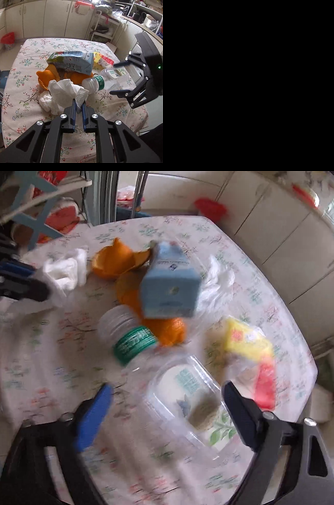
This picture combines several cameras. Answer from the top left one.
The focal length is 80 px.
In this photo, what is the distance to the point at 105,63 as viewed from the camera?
29.0 centimetres

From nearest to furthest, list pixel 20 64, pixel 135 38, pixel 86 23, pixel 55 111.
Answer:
pixel 55 111 → pixel 20 64 → pixel 135 38 → pixel 86 23

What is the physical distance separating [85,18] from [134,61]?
1182 mm

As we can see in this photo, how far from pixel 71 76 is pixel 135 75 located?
82.2 centimetres

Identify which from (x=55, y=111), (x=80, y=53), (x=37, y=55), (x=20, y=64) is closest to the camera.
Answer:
(x=55, y=111)

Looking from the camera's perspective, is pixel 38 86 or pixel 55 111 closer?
pixel 55 111

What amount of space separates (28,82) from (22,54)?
14.5cm

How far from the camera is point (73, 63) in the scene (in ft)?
0.60

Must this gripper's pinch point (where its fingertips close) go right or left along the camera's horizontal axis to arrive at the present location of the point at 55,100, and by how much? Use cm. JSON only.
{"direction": "left", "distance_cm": 4.2}

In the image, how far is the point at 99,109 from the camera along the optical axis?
0.19m

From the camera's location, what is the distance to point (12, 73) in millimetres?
171

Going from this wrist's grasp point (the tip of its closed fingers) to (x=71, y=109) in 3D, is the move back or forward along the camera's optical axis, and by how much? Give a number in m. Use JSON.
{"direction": "back", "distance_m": 0.038}

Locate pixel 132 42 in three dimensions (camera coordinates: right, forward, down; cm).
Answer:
(64.8, 72.1, -48.0)

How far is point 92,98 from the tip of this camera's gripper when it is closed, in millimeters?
85

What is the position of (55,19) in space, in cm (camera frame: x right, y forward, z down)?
(-36.5, 82.6, -92.3)

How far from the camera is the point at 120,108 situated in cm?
20.7

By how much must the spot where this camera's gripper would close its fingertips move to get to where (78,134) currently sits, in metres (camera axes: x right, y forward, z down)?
(0.001, 0.009, 0.080)

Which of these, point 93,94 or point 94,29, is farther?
point 94,29

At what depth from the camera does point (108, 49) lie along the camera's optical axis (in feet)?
1.38

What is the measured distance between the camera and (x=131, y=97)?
0.12 meters

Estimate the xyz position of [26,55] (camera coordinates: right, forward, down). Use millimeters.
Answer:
(-210, 231, -103)

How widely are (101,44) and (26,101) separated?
49.5 centimetres

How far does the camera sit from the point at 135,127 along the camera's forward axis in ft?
0.57

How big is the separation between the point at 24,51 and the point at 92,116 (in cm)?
33.5

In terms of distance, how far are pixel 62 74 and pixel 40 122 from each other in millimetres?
156

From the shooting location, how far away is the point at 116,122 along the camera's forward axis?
2.62 inches

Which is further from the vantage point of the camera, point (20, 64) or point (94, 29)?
point (94, 29)
